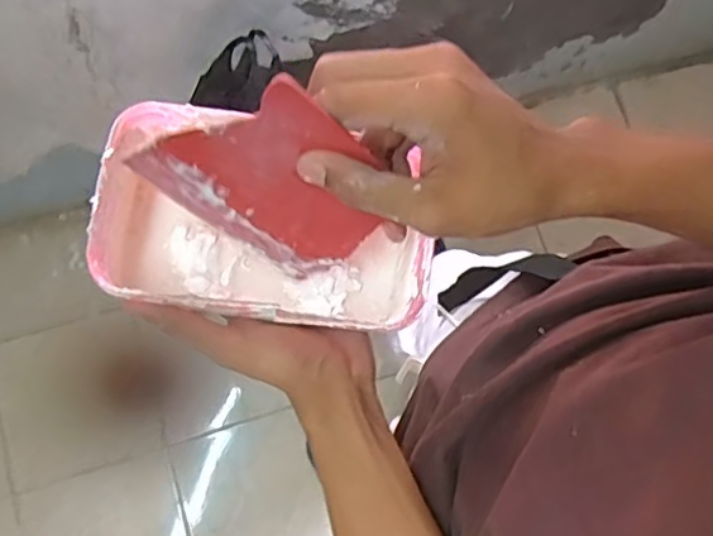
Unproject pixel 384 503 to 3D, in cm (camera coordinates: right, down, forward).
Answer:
(1.6, 13.2, 39.5)

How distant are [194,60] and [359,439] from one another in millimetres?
813

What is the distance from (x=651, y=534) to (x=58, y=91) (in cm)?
105.8

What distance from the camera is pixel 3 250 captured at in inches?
57.71

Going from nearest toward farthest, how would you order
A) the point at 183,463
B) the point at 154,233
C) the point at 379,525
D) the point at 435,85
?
the point at 435,85
the point at 379,525
the point at 154,233
the point at 183,463

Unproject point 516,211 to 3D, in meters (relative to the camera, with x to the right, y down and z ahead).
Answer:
(0.073, -0.026, 0.324)

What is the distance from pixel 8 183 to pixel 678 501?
1354 mm

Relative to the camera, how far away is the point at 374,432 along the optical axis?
42.3 cm

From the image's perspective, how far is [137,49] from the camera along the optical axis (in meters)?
1.01

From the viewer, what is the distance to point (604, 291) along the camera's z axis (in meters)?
0.41

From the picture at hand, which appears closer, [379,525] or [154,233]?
[379,525]

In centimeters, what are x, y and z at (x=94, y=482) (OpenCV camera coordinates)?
(-53.2, 43.4, 143.3)

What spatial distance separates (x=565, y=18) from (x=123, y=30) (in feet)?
2.76

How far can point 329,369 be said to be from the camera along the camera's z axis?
42.4cm

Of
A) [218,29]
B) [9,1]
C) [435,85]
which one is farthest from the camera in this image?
[218,29]

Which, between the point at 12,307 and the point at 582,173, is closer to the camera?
the point at 582,173

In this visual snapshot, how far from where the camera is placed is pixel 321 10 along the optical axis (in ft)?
3.49

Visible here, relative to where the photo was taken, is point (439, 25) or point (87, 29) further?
point (439, 25)

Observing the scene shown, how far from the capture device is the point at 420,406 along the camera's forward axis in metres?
0.48

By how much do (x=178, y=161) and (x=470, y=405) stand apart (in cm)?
21.8

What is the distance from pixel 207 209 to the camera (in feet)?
1.22

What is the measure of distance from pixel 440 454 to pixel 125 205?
24.3cm

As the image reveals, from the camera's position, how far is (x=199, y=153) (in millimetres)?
337
